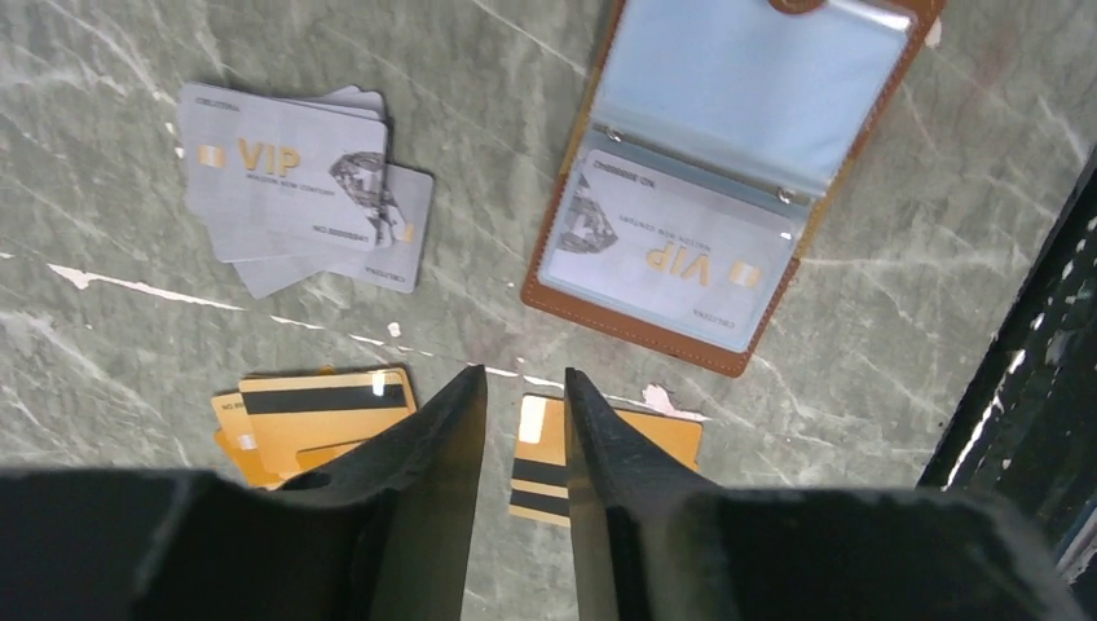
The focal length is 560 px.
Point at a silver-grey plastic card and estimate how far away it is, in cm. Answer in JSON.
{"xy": [664, 251], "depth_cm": 22.7}
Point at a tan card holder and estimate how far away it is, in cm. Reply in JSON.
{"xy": [813, 109], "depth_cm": 19.9}
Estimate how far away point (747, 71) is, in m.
0.196
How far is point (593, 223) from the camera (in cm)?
22.7
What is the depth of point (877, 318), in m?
0.235
